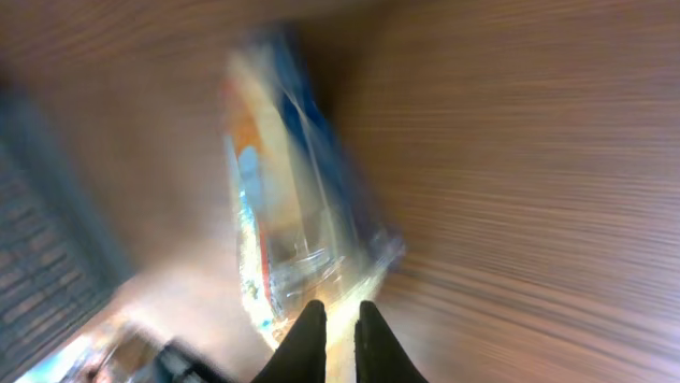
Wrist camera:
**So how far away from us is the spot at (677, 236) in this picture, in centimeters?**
roughly 11.1 centimeters

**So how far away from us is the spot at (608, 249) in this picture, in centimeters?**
roughly 12.5 centimeters

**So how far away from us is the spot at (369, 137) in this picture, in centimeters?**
roughly 16.4 centimeters

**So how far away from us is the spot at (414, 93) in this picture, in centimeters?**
roughly 14.1 centimeters

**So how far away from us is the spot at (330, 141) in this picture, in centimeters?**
roughly 17.7 centimeters

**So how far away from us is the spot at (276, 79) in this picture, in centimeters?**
roughly 16.5 centimeters

